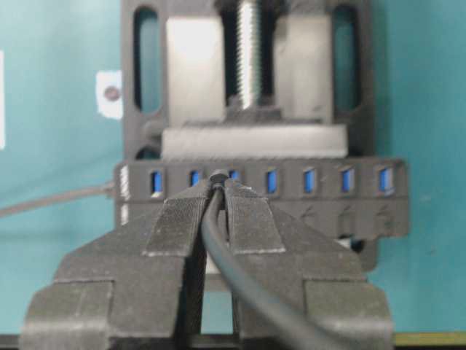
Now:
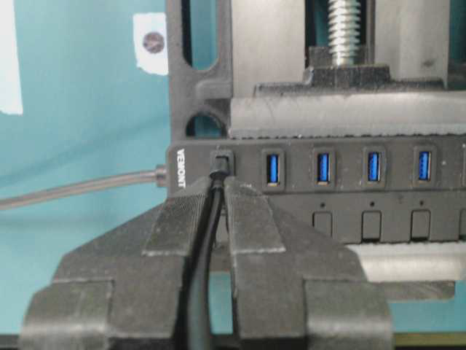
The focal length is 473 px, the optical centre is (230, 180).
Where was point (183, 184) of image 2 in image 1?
[124, 195]
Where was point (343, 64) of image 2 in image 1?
[248, 107]
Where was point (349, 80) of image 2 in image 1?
[253, 118]
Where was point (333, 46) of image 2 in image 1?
[240, 95]
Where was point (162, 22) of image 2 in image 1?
[119, 78]
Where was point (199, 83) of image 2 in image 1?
[146, 124]
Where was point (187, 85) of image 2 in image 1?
[136, 125]
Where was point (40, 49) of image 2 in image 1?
[22, 98]
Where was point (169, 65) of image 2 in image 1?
[123, 110]
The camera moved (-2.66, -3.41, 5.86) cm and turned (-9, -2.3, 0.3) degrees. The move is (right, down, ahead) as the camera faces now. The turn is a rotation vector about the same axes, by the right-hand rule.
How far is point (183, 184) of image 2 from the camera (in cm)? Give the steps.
Same point in image 1: (124, 195)
Lens distortion: small
Without the rotation = (124, 195) rotated by (9, 2.3, -0.3) degrees = (143, 121)
Disparity in y = 121 - 184 = -63 px
Pixels from centre = 121 - 180 = -59 px
Depth = (focal length * move down - pixels from centre * move ahead) / disparity = (473 * (-3.41) - (-59) * 5.86) / (-63) = (-1612.93 - (-345.74)) / (-63) = -1267.19 / (-63) = 20.1 cm
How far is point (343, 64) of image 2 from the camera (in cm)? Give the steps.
Same point in image 1: (248, 107)
Lens distortion: small
Without the rotation = (248, 107) rotated by (9, 2.3, -0.3) degrees = (268, 28)
Disparity in x = 268 - 343 = -75 px
Pixels from centre = 268 - 230 = 38 px
Depth = (focal length * move right - pixels from centre * move ahead) / disparity = (473 * (-2.66) - 38 * 5.86) / (-75) = (-1258.18 - 222.68) / (-75) = -1480.86 / (-75) = 19.7 cm
